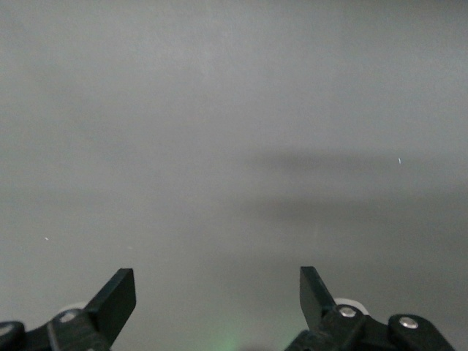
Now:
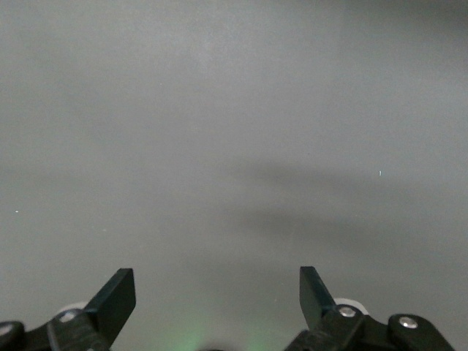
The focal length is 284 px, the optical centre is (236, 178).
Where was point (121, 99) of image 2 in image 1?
[131, 119]
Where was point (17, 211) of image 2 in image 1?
[46, 238]
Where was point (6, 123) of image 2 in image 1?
[27, 155]
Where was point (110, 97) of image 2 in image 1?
[119, 119]
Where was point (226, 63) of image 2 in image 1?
[228, 70]
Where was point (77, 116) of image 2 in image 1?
[91, 141]
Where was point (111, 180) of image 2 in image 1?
[130, 198]
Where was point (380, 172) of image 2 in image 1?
[399, 161]
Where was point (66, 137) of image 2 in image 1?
[83, 162]
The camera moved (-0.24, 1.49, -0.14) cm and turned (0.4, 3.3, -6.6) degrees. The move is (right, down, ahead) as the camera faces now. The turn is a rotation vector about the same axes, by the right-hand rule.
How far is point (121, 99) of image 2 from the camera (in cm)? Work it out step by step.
Match in image 1: (131, 119)
Lens distortion: small
Without the rotation = (131, 119) rotated by (-0.4, -3.3, 6.6) degrees = (120, 107)
Parallax in y = 107 - 99 = 8 px, too small to triangulate
Depth by eye ≈ 50.8 cm
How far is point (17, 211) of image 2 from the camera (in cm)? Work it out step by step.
Match in image 1: (46, 238)
Lens distortion: small
Without the rotation = (46, 238) rotated by (-0.4, -3.3, 6.6) degrees = (15, 218)
Parallax in y = 218 - 211 = 7 px, too small to triangulate
Depth by eye ≈ 59.0 cm
